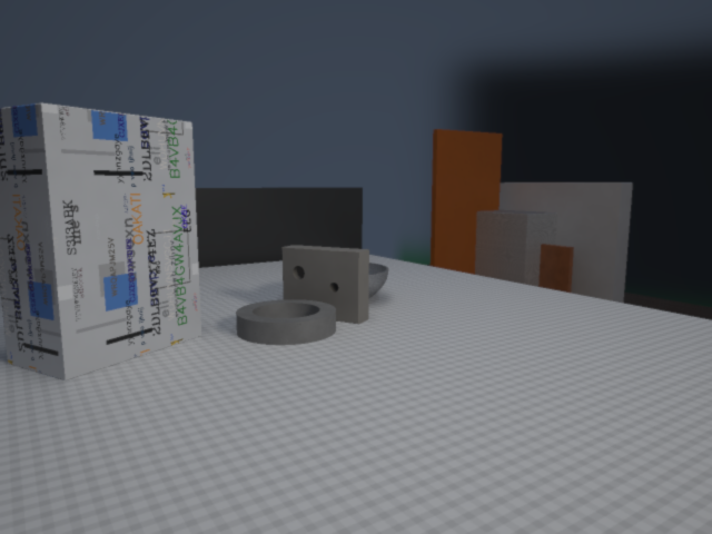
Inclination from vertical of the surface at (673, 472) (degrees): 90
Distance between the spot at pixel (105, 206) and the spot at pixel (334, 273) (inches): 10.5
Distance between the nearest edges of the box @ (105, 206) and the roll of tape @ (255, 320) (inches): 1.5
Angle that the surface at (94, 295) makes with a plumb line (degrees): 0
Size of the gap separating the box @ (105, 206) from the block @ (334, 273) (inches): 4.9
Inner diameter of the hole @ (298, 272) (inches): 0.7
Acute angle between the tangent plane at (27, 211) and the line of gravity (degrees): 0
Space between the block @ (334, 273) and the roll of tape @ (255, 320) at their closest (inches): 0.2
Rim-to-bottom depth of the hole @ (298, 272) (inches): 0.4
